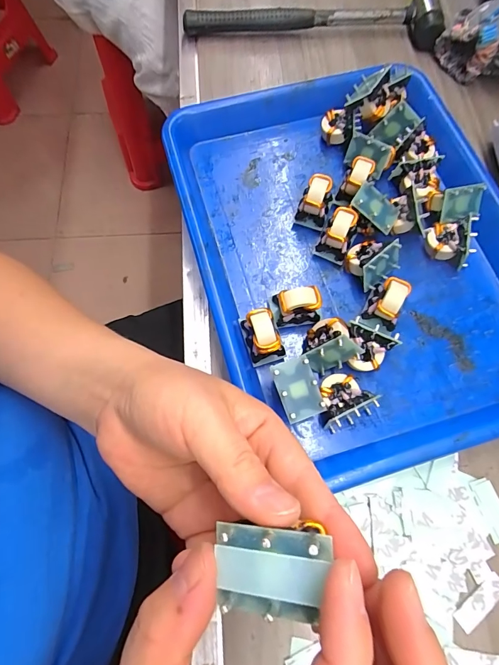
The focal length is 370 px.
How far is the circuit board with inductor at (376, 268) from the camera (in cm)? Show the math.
Endpoints: (351, 274), (399, 239)
True span ≈ 4.6 cm
Apparent span = √((399 - 351)² + (274 - 239)²) = 59 px
Depth = focal length · true span / apparent span = 370 · 4.6 / 59 = 28.8 cm
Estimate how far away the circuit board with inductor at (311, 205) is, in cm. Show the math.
Endpoints: (324, 174), (307, 227)
True span ≈ 4.6 cm
Apparent span = √((324 - 307)² + (227 - 174)²) = 56 px
Depth = focal length · true span / apparent span = 370 · 4.6 / 56 = 30.4 cm
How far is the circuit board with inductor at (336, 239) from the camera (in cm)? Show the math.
Endpoints: (350, 206), (326, 260)
True span ≈ 4.7 cm
Apparent span = √((350 - 326)² + (260 - 206)²) = 59 px
Depth = focal length · true span / apparent span = 370 · 4.7 / 59 = 29.5 cm
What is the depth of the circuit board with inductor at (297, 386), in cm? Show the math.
Endpoints: (288, 359), (310, 418)
True span ≈ 4.2 cm
Apparent span = √((310 - 288)² + (418 - 359)²) = 63 px
Depth = focal length · true span / apparent span = 370 · 4.2 / 63 = 24.7 cm
